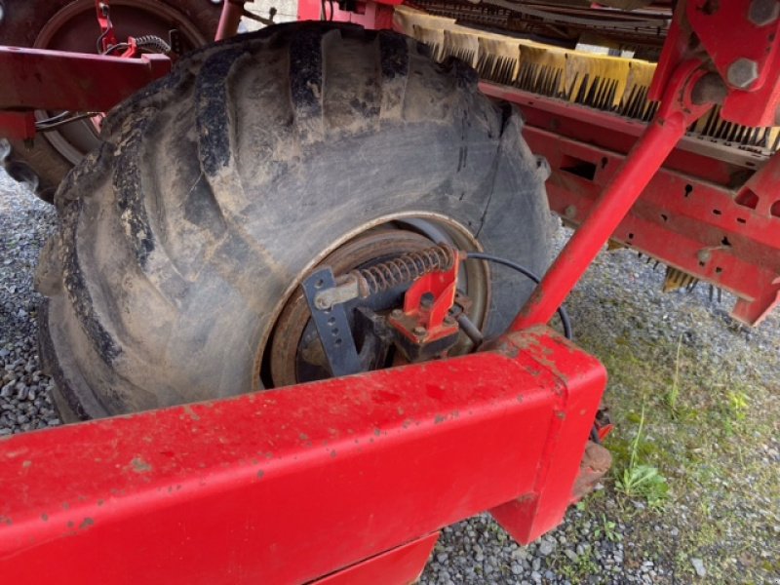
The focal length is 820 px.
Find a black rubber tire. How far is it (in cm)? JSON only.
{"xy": [267, 206], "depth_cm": 174.9}
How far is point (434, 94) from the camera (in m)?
1.956
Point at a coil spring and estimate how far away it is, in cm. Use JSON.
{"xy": [405, 268], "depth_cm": 191.6}
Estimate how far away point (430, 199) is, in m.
2.042
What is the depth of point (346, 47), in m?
1.921
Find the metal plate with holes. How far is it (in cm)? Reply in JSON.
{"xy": [331, 326], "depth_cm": 187.6}
